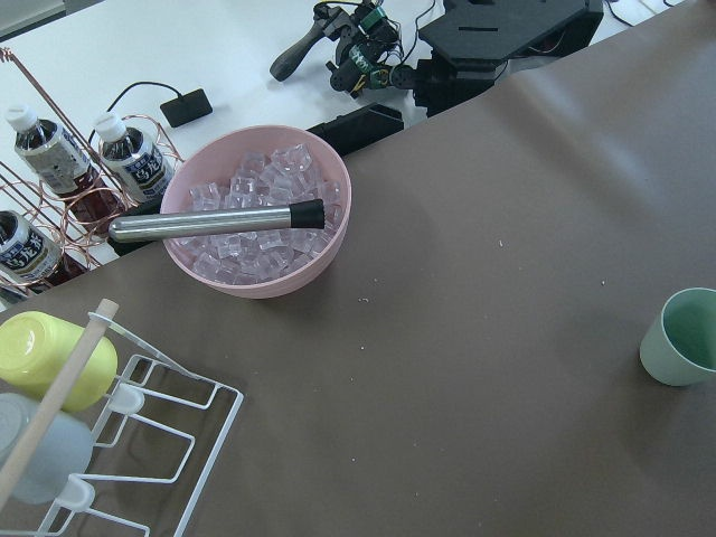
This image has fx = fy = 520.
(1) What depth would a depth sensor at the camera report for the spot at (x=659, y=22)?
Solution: Depth: 71.2 cm.
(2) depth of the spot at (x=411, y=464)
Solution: Roughly 48.2 cm.
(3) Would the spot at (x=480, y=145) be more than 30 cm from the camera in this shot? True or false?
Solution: True
